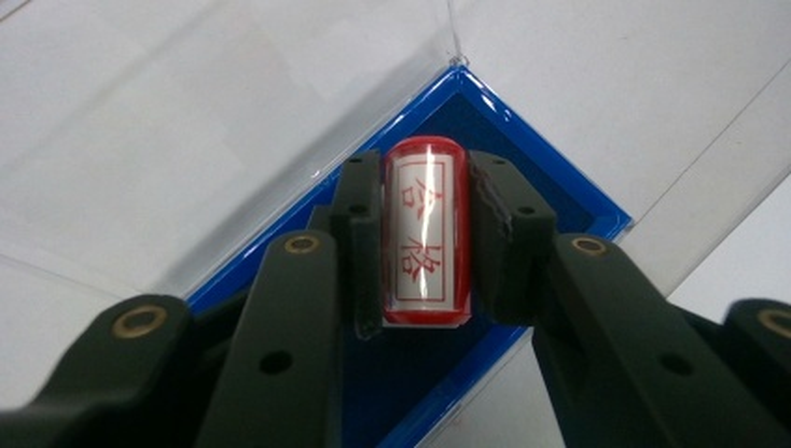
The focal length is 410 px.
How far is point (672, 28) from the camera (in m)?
0.167
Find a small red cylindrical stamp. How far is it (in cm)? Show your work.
Location: (426, 221)
Edge pixels: (426, 137), (426, 323)
Span in pixels = 323 − 137 = 186 px
Physical span ≈ 4.8 cm
Distance from the camera = focal length × physical span / span in pixels = 410 × 4.8 / 186 = 10.6 cm
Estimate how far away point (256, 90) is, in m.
0.163
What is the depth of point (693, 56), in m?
0.164
